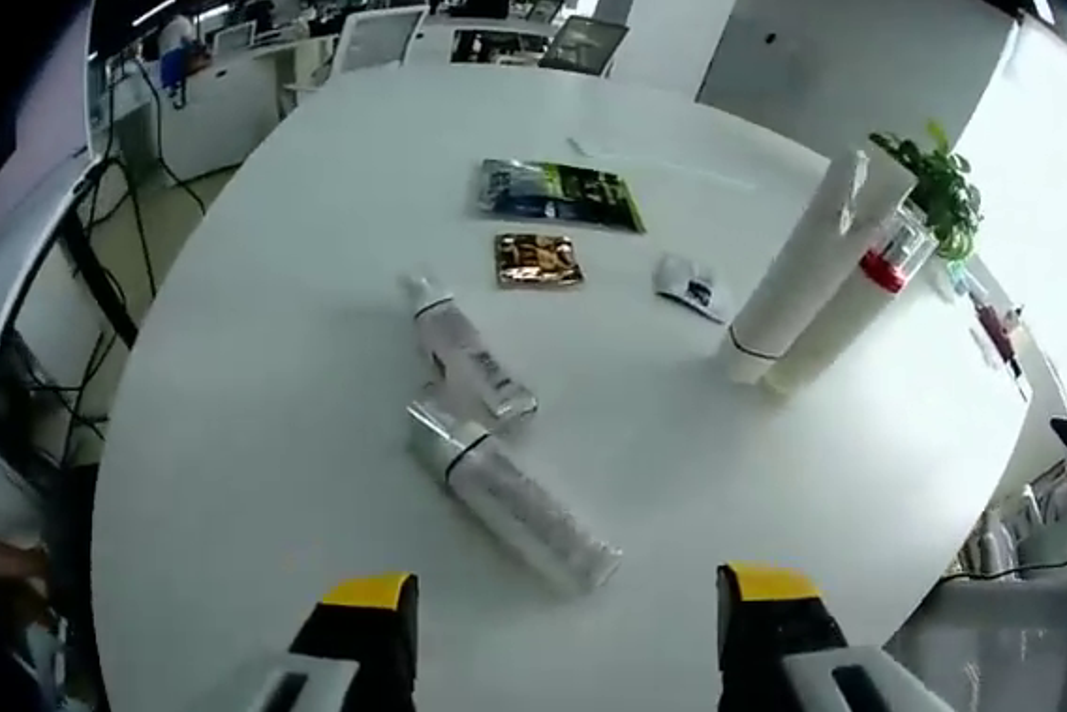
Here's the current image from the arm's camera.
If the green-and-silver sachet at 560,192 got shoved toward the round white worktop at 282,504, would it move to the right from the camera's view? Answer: no
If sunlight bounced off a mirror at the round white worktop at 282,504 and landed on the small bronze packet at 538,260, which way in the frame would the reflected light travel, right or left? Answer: right
